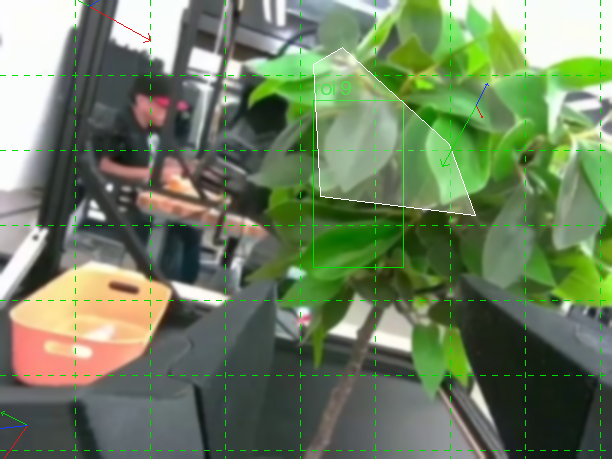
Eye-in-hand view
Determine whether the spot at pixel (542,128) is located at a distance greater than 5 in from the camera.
Yes.
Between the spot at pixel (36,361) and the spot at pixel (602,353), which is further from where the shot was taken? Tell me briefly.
The spot at pixel (36,361) is the farther one.
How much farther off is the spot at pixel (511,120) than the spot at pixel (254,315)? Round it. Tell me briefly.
It's 4 in deeper.
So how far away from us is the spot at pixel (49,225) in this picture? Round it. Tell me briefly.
That's 28 in.
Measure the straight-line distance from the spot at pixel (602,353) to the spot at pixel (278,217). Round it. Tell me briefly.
I get 7 in.
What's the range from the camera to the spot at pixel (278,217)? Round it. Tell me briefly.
The depth is 9 in.
